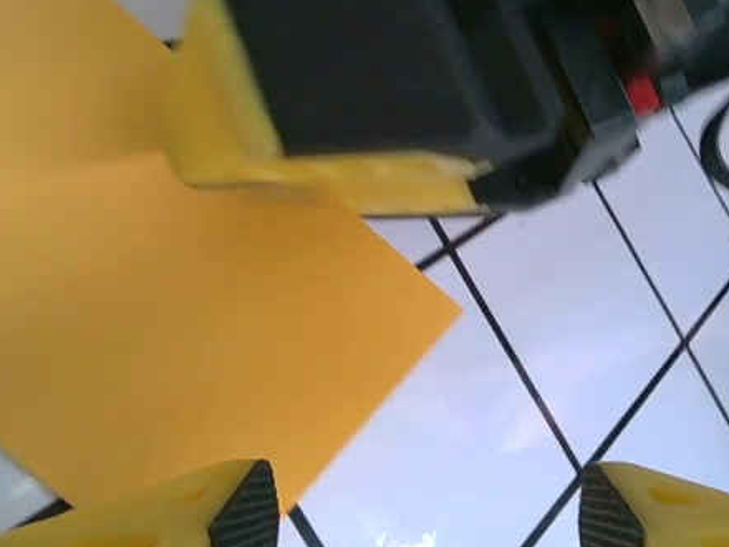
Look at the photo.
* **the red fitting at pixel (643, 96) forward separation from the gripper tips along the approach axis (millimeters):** 50
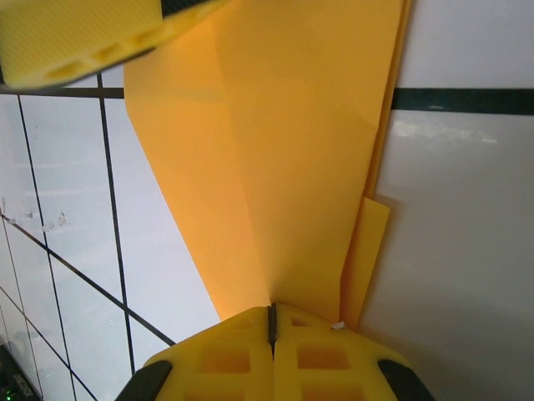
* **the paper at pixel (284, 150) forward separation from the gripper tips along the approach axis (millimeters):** 8
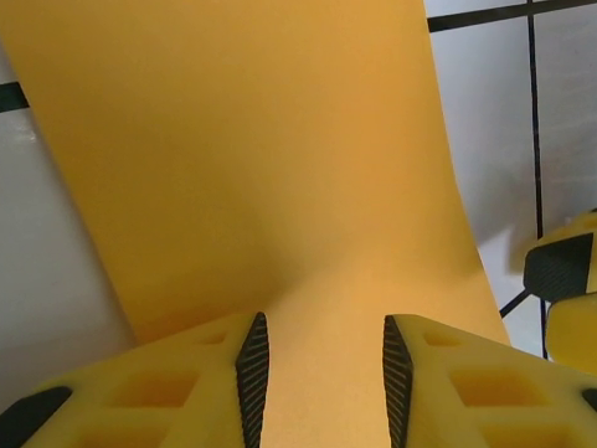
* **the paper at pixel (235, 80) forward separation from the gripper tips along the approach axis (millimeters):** 23
